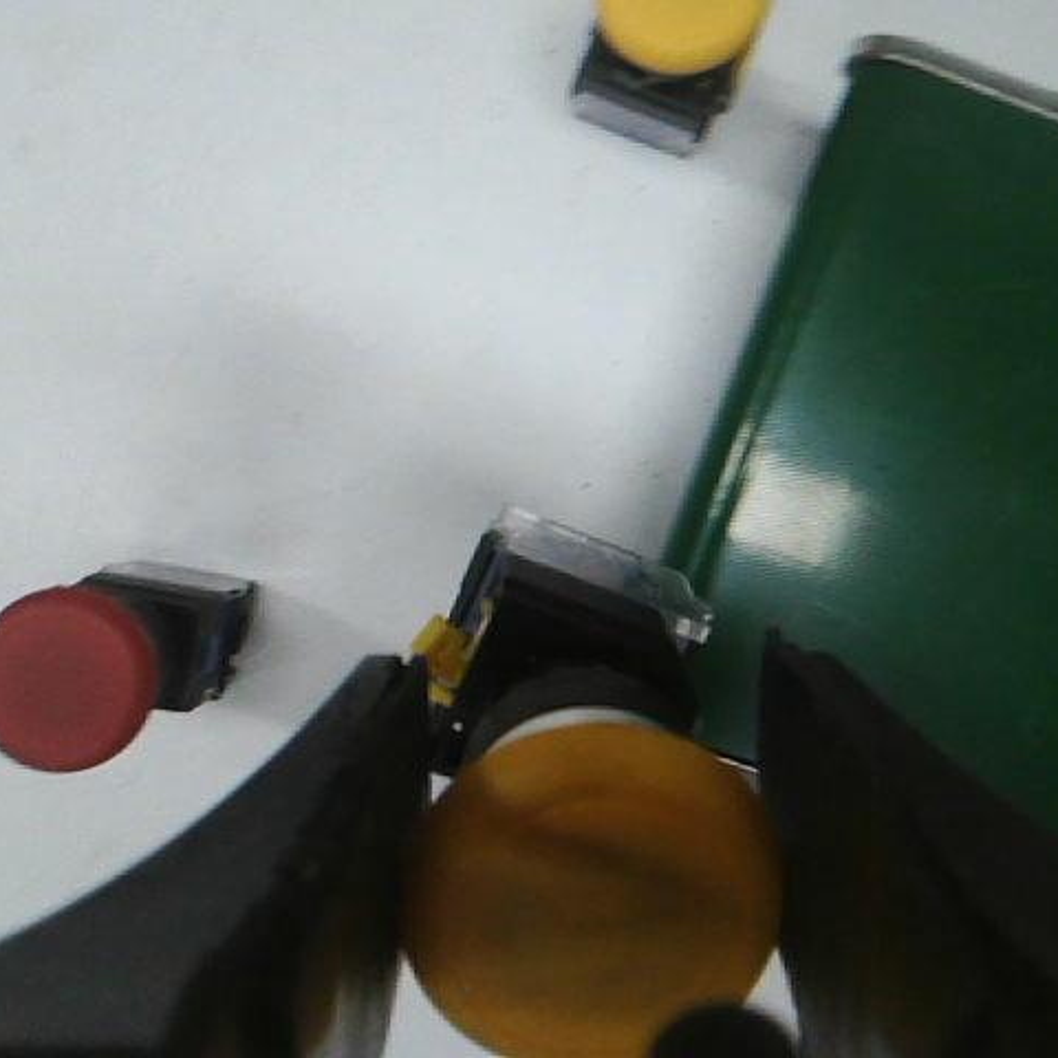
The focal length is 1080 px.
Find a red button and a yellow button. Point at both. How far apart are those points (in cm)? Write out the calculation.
Red button: at (67, 666), depth ~ 22.7 cm
Yellow button: at (679, 38), depth ~ 22.6 cm
Difference in the image plane ~ 18.3 cm
Depth difference = 22.7 - 22.6 = 0.1 cm
Distance = sqrt(difference in the image plane**2 + depth difference**2) = sqrt(18.3**2 + 0.1**2) = 18.3 cm
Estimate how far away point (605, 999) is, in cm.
10.3
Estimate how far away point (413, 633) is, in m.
0.304
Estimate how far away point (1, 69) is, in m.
0.297
